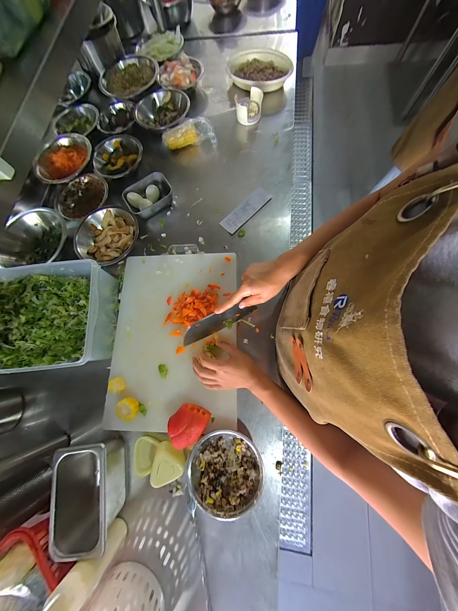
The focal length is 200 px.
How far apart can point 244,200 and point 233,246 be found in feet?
0.47

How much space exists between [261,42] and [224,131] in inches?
17.26

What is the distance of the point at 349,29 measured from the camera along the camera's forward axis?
63.03 inches

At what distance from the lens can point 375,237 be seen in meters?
0.19

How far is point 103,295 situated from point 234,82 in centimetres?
81.8

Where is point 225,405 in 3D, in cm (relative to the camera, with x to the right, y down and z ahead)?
(-0.9, 23.1, 45.5)

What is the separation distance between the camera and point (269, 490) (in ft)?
1.34

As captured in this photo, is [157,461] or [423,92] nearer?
[157,461]

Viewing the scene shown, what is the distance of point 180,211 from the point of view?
1.953ft

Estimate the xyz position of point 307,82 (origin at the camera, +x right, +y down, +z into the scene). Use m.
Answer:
(0.673, -1.896, 1.676)

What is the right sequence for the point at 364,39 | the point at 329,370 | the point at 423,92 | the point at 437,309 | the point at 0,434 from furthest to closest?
the point at 364,39 → the point at 423,92 → the point at 0,434 → the point at 329,370 → the point at 437,309

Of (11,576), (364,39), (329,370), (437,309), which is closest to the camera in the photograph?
(437,309)

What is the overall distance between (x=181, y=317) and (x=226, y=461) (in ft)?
1.09

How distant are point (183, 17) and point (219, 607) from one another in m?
1.70

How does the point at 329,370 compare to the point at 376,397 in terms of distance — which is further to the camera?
the point at 329,370

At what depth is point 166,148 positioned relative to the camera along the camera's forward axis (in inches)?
25.06

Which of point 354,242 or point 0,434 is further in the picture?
point 0,434

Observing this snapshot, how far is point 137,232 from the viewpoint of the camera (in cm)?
57.4

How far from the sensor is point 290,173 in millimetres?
587

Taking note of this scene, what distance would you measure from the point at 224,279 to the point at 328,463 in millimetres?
409

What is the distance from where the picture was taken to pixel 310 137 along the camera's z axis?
58.60 inches

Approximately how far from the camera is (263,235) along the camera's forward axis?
1.823ft

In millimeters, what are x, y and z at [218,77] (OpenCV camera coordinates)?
(-36, -786, 678)
